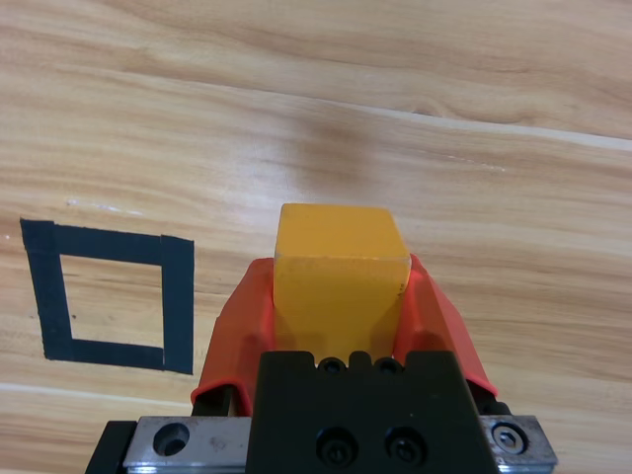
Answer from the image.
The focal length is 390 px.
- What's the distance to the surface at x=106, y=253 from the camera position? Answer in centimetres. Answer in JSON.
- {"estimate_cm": 23.2}
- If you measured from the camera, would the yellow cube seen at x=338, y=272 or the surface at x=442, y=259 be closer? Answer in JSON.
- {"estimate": "yellow cube seen at x=338, y=272"}
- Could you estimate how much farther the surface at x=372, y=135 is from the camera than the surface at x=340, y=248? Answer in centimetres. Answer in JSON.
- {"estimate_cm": 8.5}
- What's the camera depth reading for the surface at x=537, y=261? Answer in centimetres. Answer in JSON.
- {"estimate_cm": 23.0}
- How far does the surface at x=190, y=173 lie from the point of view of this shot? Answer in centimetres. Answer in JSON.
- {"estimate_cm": 21.2}
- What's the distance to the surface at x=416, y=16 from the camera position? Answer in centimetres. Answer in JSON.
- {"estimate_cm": 18.0}
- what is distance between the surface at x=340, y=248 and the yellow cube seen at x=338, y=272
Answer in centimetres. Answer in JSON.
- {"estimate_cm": 0.7}
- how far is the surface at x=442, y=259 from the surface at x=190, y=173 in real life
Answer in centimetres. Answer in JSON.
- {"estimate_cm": 15.4}
